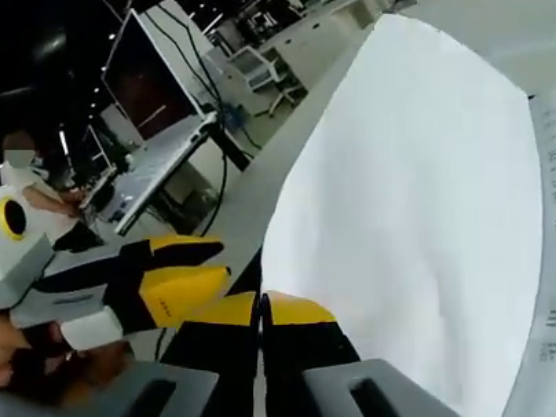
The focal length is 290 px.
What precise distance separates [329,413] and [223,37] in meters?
5.654

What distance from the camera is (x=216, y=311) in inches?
3.81

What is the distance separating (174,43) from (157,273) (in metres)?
4.476

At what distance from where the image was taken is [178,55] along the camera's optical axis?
3.634 meters

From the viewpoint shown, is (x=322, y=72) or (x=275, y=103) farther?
(x=275, y=103)

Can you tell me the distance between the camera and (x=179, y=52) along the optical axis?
3647 mm

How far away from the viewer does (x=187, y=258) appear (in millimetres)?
182

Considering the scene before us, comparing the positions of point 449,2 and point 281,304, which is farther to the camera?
point 449,2

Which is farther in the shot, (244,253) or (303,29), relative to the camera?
(303,29)

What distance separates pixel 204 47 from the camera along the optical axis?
3.863 meters

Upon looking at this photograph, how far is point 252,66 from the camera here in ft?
9.613

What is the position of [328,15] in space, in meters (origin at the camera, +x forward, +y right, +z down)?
(2.064, 0.469, -1.622)

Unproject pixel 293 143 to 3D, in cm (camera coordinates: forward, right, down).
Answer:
(52.7, 3.0, -11.9)

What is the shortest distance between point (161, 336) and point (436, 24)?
0.812m

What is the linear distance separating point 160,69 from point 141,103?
166mm

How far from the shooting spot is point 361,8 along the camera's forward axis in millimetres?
2438

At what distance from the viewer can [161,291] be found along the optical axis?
0.136 meters

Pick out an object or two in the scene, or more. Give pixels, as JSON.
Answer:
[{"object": "page", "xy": [420, 204]}]
